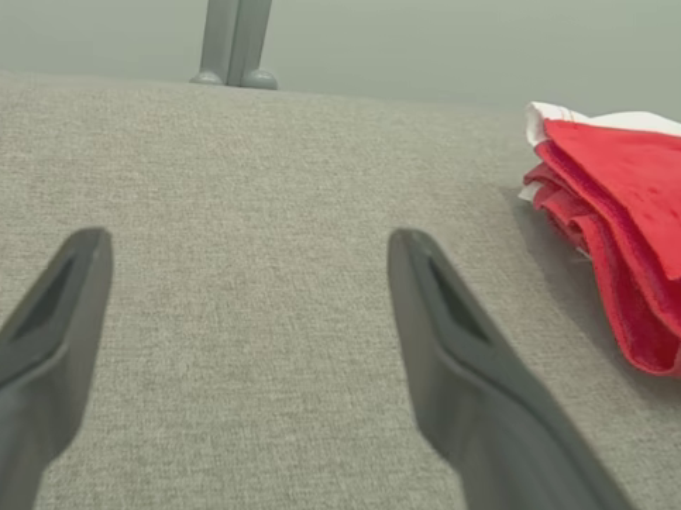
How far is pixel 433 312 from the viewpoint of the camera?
0.09 metres

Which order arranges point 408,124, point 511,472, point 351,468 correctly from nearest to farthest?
1. point 511,472
2. point 351,468
3. point 408,124

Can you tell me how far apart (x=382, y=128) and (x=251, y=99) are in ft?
0.28

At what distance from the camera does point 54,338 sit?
3.02 inches

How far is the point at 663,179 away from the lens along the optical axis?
304mm

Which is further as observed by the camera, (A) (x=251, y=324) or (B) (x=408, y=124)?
(B) (x=408, y=124)

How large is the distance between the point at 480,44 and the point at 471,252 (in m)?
0.58

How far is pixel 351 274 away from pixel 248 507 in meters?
0.12

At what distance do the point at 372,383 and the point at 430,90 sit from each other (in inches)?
26.34

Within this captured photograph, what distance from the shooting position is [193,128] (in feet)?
1.20

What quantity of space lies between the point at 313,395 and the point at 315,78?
62.4 centimetres

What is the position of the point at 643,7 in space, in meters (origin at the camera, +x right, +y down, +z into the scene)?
(0.362, -0.299, 0.870)

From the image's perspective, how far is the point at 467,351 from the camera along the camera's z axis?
85 millimetres

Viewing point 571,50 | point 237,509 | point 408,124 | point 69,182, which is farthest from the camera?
point 571,50

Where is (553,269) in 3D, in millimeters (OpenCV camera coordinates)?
(95, 6, 330)

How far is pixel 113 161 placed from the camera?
1.040 ft

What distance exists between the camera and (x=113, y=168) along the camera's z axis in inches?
12.23

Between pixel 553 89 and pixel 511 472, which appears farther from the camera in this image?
pixel 553 89

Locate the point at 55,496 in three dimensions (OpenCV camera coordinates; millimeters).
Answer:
(-79, 68, 185)

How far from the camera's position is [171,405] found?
8.55 inches

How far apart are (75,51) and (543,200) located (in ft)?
1.78

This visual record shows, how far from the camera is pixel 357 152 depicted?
1.259 ft

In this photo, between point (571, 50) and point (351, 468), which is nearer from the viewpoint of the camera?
point (351, 468)
